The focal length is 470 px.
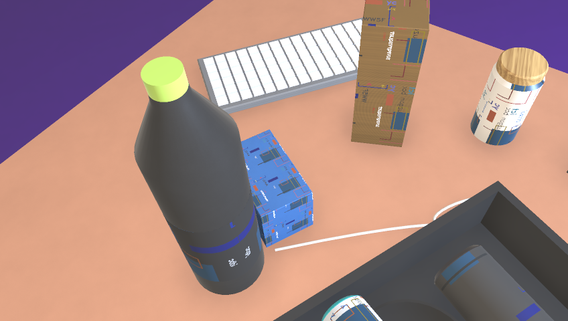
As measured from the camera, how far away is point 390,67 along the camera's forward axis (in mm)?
554

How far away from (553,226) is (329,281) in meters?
0.288

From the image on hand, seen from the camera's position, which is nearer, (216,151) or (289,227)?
(216,151)

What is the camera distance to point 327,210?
61.1 cm

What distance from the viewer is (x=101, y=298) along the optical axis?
1.824ft

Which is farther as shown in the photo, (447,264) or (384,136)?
(384,136)

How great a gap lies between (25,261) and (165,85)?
1.334 feet

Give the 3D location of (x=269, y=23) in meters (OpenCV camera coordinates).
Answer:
(-0.026, -0.250, 0.852)

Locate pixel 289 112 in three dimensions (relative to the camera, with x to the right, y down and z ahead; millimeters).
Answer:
(8, -73, 718)

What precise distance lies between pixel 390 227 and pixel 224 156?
0.296 m

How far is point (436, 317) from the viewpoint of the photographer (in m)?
0.488

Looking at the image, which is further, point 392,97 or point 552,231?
point 392,97

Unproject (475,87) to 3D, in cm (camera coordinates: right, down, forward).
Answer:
(29.8, -11.3, 72.7)

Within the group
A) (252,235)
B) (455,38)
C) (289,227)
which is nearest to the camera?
(252,235)

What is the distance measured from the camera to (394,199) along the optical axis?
0.615 metres

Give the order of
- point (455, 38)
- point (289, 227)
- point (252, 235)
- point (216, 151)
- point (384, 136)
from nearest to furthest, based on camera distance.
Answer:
point (216, 151)
point (252, 235)
point (289, 227)
point (384, 136)
point (455, 38)

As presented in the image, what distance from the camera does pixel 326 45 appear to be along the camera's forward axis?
781mm

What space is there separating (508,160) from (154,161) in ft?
1.624

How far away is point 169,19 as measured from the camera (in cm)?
196.1

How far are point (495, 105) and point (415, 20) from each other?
17.6 centimetres

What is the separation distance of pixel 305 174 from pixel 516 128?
0.290 metres

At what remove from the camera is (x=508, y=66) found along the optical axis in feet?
1.856

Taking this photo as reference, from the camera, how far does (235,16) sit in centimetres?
86.9
